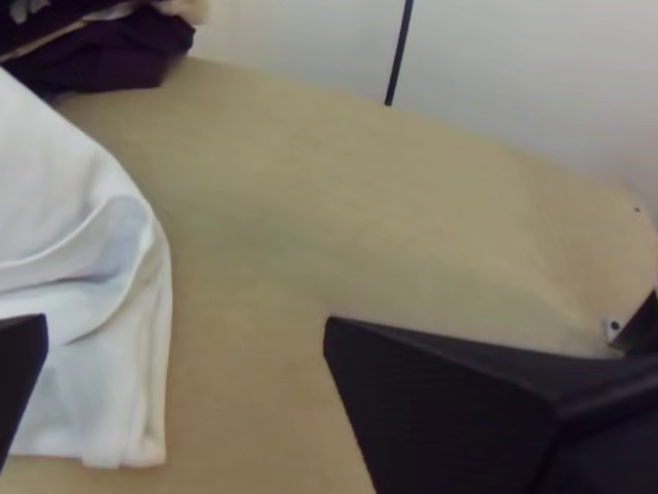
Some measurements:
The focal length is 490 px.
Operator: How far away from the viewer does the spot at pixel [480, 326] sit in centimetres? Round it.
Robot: 28 centimetres
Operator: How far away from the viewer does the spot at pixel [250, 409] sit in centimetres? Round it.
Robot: 21 centimetres
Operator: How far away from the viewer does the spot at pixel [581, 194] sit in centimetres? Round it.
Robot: 43 centimetres
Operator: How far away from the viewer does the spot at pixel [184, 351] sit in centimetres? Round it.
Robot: 22 centimetres
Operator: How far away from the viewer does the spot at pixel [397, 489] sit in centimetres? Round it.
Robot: 9 centimetres
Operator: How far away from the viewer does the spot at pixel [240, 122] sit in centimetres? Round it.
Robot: 39 centimetres
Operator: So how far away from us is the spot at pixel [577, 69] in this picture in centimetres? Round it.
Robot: 138 centimetres
